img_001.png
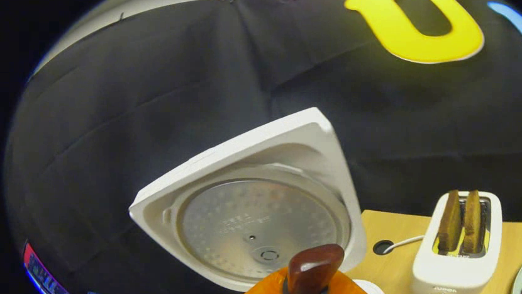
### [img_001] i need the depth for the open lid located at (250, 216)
Approx. 0.168m.

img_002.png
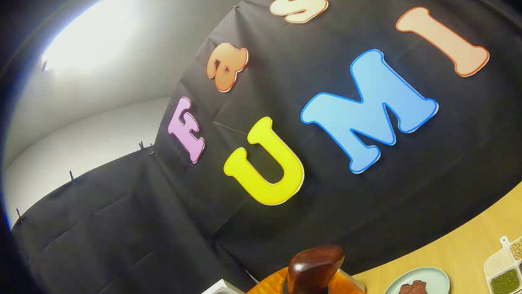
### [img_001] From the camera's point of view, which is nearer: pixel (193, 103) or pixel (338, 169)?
Pixel (338, 169).

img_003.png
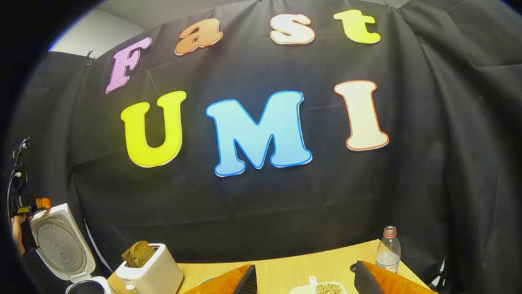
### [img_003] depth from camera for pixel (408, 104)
Approx. 0.613m.

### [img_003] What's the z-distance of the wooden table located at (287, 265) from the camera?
Approx. 0.521m.

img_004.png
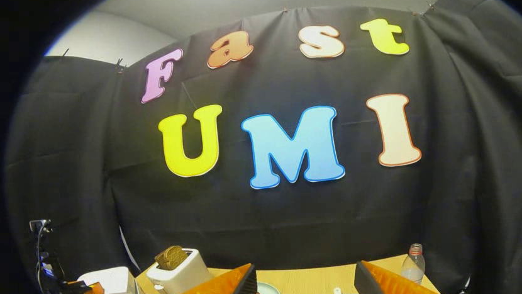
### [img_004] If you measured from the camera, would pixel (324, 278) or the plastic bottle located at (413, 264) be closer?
The plastic bottle located at (413, 264).

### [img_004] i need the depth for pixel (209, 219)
Approx. 0.737m.

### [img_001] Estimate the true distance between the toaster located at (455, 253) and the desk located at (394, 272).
Approx. 0.203m.

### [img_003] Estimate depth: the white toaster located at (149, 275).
Approx. 0.386m.

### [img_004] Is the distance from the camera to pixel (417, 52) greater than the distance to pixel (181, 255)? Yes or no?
Yes.

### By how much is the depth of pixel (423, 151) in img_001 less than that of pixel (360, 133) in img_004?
0.255m.

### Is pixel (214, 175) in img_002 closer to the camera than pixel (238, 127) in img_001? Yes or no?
No.

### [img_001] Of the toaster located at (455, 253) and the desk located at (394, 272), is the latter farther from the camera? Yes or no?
Yes.

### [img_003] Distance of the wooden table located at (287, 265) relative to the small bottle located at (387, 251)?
Approx. 0.333m.

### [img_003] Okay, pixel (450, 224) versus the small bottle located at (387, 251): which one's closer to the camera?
The small bottle located at (387, 251).

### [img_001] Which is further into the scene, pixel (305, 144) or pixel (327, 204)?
Pixel (327, 204).

